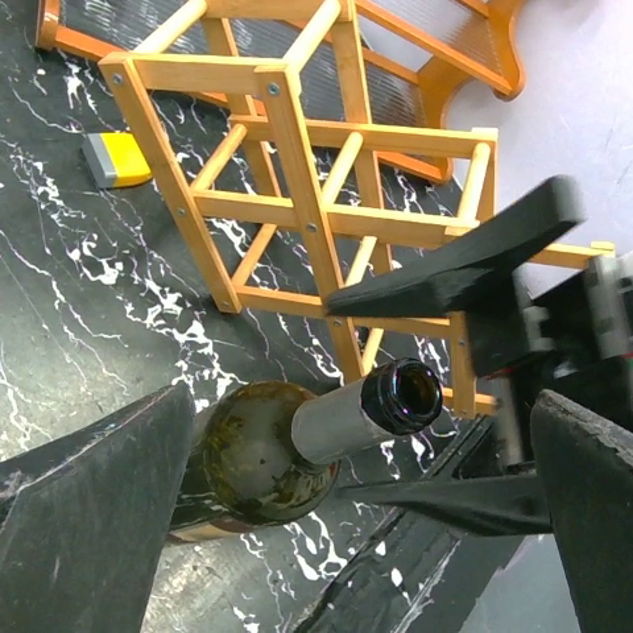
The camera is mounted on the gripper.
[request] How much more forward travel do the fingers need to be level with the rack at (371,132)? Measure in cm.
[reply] 33.4cm from the fingertips.
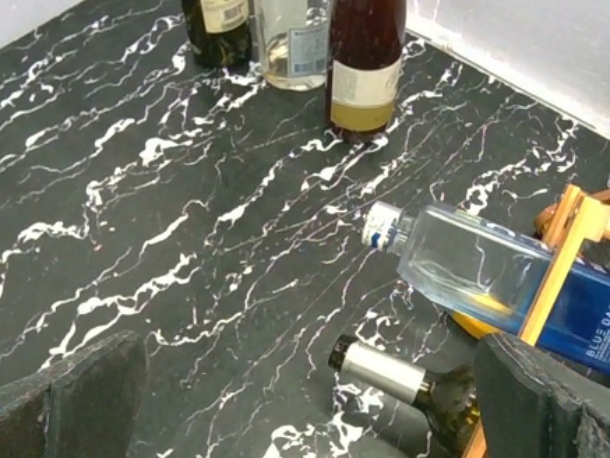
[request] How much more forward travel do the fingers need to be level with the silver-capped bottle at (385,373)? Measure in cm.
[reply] 14.2cm from the fingertips.
